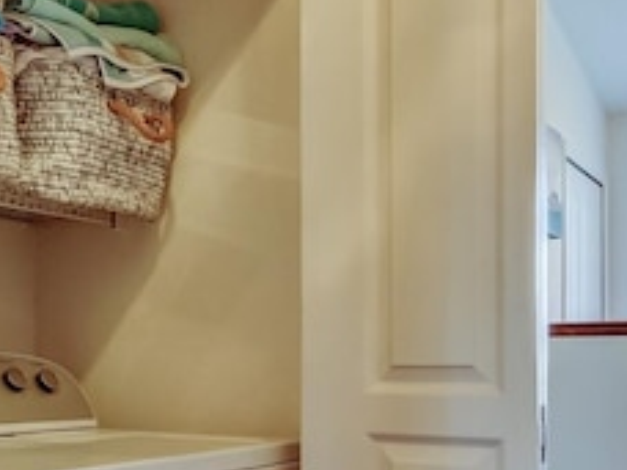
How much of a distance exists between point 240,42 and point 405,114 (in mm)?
532

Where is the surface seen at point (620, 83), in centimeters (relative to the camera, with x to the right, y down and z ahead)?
(148, -72, 487)

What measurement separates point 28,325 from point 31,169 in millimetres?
605

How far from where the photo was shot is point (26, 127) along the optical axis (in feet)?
5.00

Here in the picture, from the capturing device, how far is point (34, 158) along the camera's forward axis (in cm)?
150

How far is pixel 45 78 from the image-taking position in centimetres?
154

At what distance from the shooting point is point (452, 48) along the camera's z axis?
1.42 m

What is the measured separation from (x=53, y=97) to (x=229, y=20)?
0.46 metres

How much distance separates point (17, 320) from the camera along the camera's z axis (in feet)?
6.33

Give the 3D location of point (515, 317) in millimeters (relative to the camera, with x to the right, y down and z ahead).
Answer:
(285, 129, 1330)

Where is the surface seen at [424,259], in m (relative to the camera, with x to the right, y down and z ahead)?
(0.16, 0.04, 1.39)

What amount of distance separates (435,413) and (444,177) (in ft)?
1.20

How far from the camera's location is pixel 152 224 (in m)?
1.85

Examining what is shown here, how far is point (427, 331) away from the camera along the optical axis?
1373 mm

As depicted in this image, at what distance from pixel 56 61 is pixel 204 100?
380 mm

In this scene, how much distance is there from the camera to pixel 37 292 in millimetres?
1983

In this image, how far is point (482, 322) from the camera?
4.42 feet
